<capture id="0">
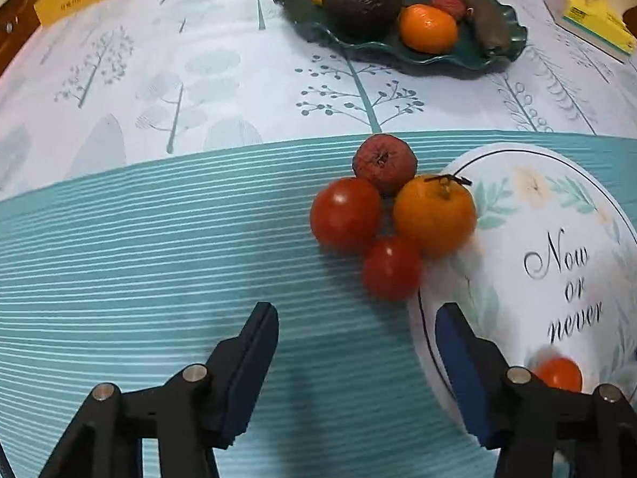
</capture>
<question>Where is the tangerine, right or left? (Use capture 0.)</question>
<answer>Right</answer>
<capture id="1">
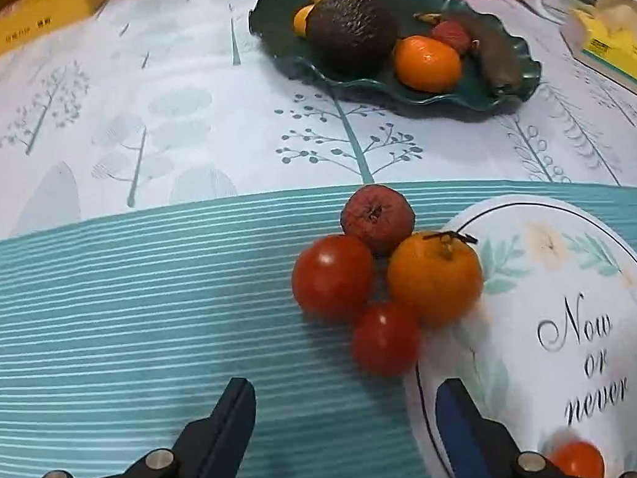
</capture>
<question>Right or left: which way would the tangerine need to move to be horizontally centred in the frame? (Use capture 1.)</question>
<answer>Left</answer>
